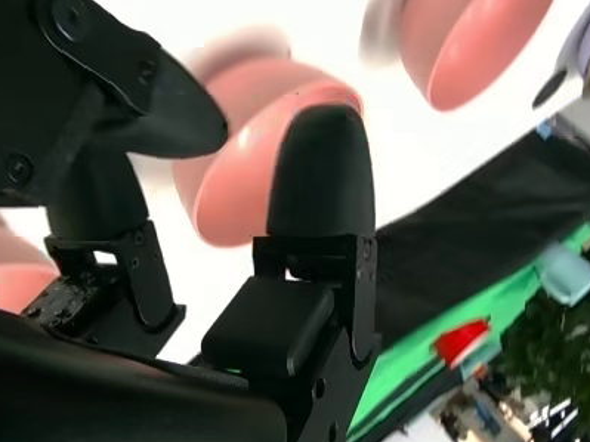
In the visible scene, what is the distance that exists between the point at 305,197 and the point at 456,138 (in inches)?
21.43

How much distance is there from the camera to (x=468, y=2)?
1.108 ft

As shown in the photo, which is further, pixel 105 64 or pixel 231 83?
pixel 231 83

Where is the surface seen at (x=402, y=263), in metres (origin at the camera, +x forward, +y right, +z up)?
(0.955, 0.177, -0.071)

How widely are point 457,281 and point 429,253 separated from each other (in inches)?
2.59

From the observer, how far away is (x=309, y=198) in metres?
0.129

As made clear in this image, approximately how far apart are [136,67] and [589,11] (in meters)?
0.650

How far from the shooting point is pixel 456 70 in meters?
0.423

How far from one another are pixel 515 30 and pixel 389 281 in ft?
1.877

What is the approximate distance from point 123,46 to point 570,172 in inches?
42.70

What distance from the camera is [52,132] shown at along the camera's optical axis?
0.268 ft

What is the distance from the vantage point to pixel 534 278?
107.6 cm

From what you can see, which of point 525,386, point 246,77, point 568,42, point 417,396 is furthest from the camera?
point 525,386

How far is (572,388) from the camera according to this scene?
3.494 m

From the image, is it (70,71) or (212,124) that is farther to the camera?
(212,124)

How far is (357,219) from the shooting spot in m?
0.129

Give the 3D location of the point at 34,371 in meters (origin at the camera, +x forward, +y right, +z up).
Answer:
(0.062, -0.028, -0.016)

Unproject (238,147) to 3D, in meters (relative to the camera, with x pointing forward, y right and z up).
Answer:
(0.355, -0.034, 0.044)

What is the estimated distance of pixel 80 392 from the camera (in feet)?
0.209

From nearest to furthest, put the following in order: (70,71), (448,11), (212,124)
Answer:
(70,71)
(212,124)
(448,11)

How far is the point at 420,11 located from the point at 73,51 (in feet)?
1.058

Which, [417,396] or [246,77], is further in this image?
[417,396]

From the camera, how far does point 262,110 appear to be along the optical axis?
28.3 centimetres
